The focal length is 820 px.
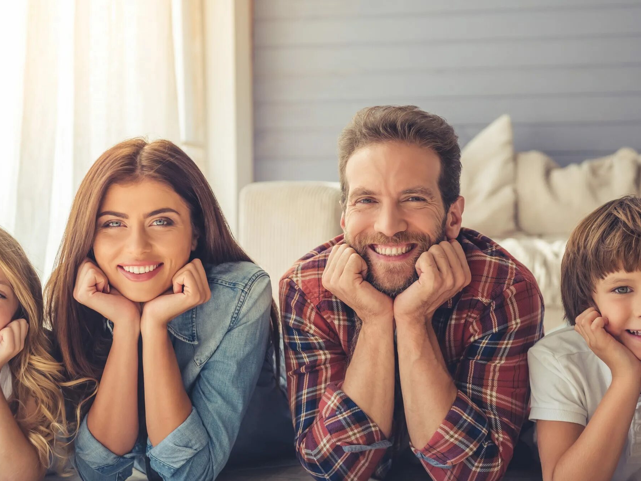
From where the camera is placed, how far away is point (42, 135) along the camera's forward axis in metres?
2.49

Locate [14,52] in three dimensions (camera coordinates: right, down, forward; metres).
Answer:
(-0.88, -0.54, 2.35)

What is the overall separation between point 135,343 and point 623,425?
0.82 metres

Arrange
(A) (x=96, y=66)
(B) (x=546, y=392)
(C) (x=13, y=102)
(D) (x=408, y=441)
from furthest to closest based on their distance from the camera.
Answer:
1. (A) (x=96, y=66)
2. (C) (x=13, y=102)
3. (D) (x=408, y=441)
4. (B) (x=546, y=392)

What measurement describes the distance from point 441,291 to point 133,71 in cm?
217

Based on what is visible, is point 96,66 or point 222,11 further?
point 222,11

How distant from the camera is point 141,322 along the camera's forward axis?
1441 millimetres

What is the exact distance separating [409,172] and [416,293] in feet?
0.74

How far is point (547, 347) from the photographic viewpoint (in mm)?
1412

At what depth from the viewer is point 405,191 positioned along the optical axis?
1.45 meters

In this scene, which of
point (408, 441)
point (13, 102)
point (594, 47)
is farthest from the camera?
point (594, 47)

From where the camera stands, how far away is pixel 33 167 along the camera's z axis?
2446 millimetres

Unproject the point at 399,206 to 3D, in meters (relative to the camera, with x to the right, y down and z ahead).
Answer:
(0.14, -0.06, 1.45)

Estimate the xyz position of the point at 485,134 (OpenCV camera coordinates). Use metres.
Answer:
(0.74, -0.48, 3.70)

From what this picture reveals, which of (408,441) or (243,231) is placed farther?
(243,231)

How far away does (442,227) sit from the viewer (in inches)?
58.7

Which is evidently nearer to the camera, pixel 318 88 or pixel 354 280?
pixel 354 280

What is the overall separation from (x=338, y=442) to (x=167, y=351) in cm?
34

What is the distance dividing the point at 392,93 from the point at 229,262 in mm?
2760

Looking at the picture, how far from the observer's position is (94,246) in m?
1.49

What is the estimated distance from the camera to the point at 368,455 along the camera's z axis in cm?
142

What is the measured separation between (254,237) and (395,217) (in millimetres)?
1453

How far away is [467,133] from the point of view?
13.5 feet
